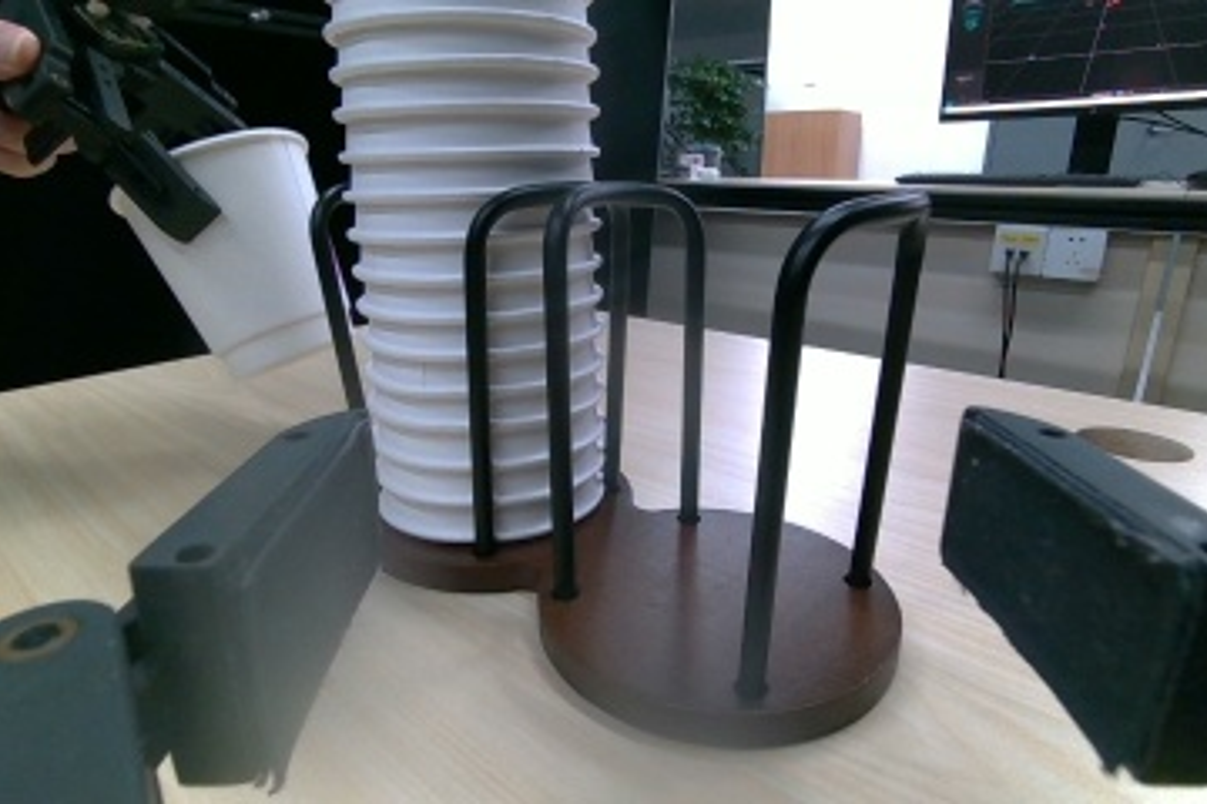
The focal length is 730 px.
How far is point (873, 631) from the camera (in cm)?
20.2
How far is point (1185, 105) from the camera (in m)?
1.406
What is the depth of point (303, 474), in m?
0.078
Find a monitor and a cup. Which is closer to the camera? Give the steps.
Monitor: at (1091, 58), depth ≈ 147.7 cm
Cup: at (243, 276), depth ≈ 31.4 cm
Compare the depths: 31.4 < 147.7
Closer to the camera: cup
